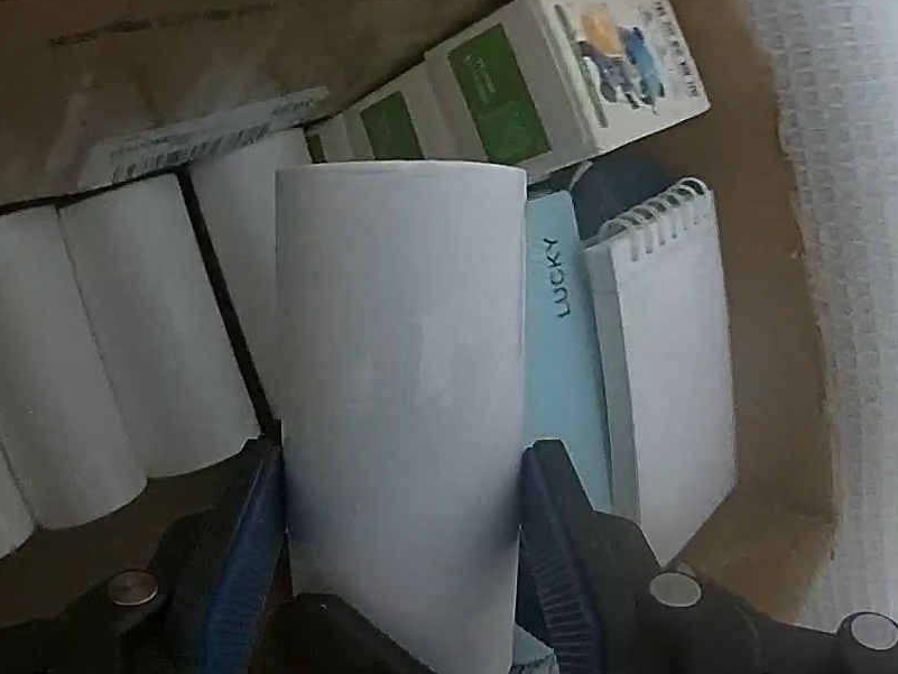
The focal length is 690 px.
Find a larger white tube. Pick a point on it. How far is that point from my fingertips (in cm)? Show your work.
Where the fingertips would meet: at (414, 462), depth ≈ 13.1 cm
Larger white tube: at (399, 261), depth ≈ 10.5 cm
Ahead = object depth - fingertip depth = 10.5 - 13.1 = -2.6 cm
Right of the fingertips ≈ -0.2 cm
Down from the fingertips ≈ -3.8 cm
Total distance = √(ahead² + right² + down²) = √((-2.6)² + (-0.2)² + (-3.8)²) = 4.6 cm
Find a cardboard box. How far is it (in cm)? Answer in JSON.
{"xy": [573, 74], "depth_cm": 17.3}
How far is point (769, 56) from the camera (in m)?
0.22
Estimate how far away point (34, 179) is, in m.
0.16
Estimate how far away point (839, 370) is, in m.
0.24
